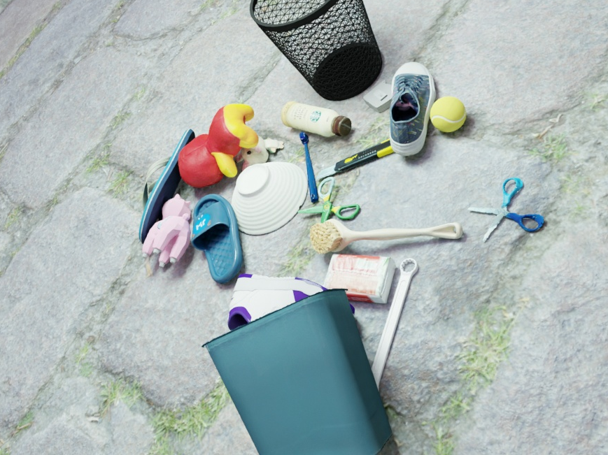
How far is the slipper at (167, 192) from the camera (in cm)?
140.3
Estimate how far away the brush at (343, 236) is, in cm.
110.0
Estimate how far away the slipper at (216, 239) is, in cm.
126.3
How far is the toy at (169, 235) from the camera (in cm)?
132.3
